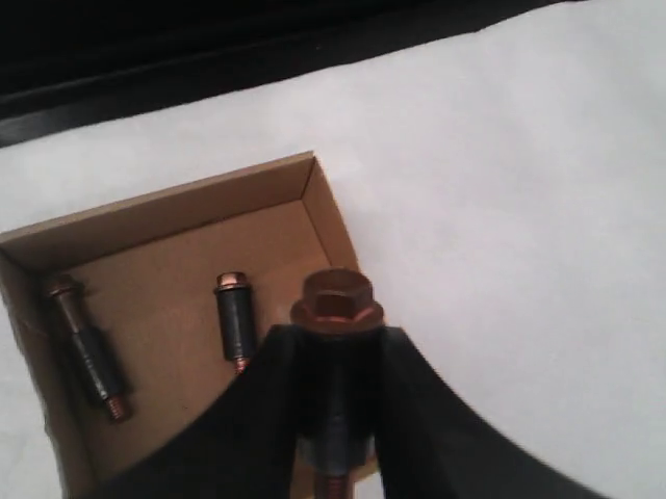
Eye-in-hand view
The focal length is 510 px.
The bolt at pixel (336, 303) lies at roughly 0.104 meters from the camera.
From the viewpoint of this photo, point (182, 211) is 0.284 meters away.
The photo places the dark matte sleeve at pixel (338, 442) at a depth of 0.108 meters.
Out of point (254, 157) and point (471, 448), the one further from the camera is point (254, 157).
